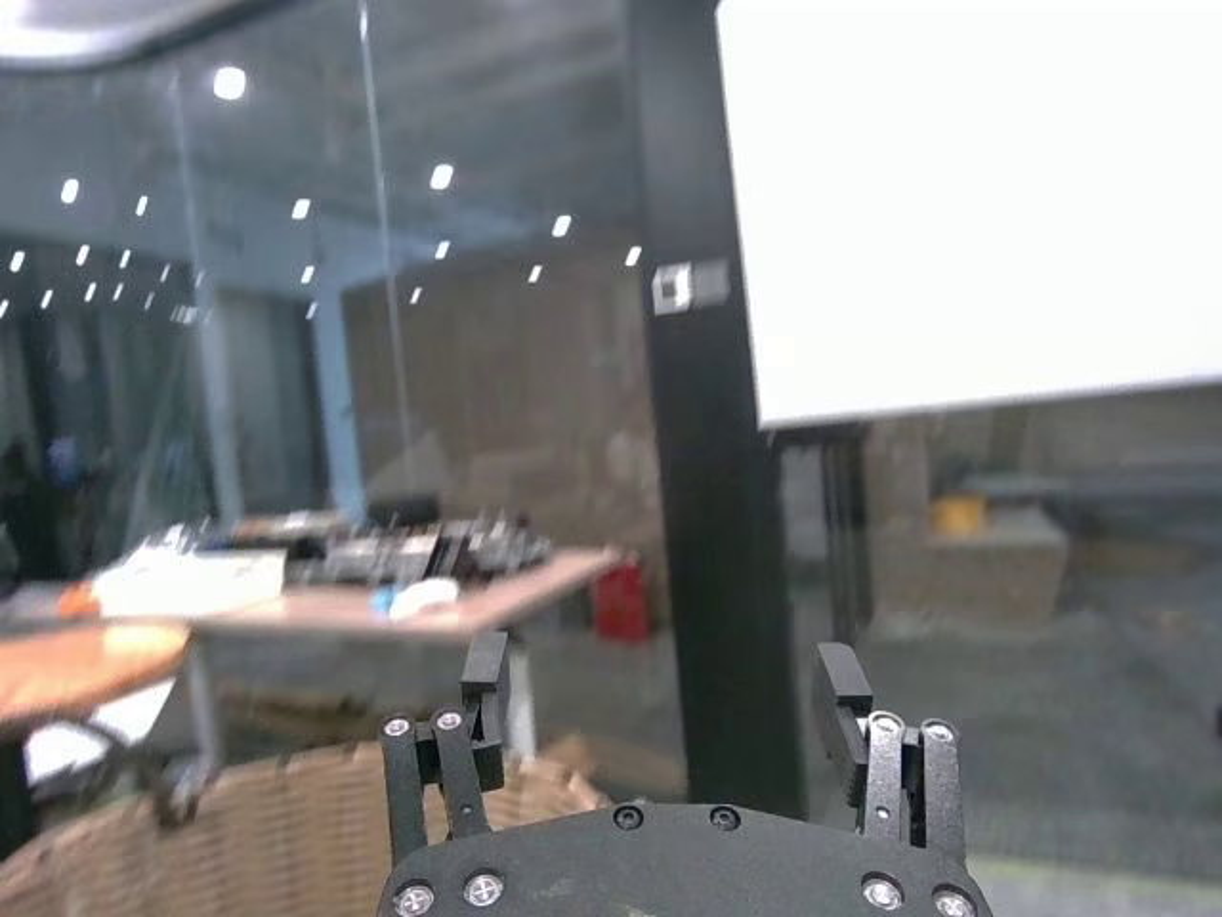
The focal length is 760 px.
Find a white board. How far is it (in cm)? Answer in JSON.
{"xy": [978, 186], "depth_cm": 152.8}
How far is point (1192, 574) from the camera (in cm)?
148.9
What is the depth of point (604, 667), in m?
2.085
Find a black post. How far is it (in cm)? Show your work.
Location: (718, 469)
Edge pixels: (655, 414), (754, 405)
Span in pixels = √((754 − 655)² + (414 − 405)²) = 99 px
Actual span ≈ 24.4 cm
Distance from the camera = focal length × actual span / span in pixels = 760 × 24.4 / 99 = 187.3 cm
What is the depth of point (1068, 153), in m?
1.461
